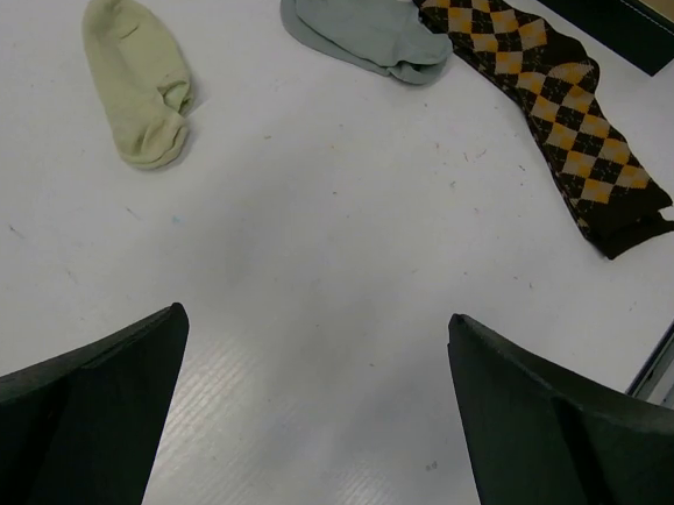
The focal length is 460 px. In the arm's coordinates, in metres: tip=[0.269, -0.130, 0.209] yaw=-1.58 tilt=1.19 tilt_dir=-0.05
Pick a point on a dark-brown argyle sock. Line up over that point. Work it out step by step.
Dark-brown argyle sock: at (541, 66)
Going straight down, the gripper lands at: (303, 370)
Error right in the image ≈ 0.212 m
Error up in the image ≈ 0.279 m
Image right, in the arm's axes = (cos(yaw), sin(yaw)) = (cos(-1.58), sin(-1.58)) = (-0.009, -1.000)
Image up, in the arm's axes = (-sin(yaw), cos(yaw)) = (1.000, -0.009)
Move = error right × image right + error up × image up = 0.212 × (-0.009, -1.000) + 0.279 × (1.000, -0.009) = (0.277, -0.215) m
Goal = tip + move = (0.269, -0.130) + (0.277, -0.215) = (0.546, -0.345) m
Length of the move = √(0.277² + (-0.215)²) = 0.351 m
Lined up before moving (within 0.02 m)? 0.351 ≥ 0.02, so no
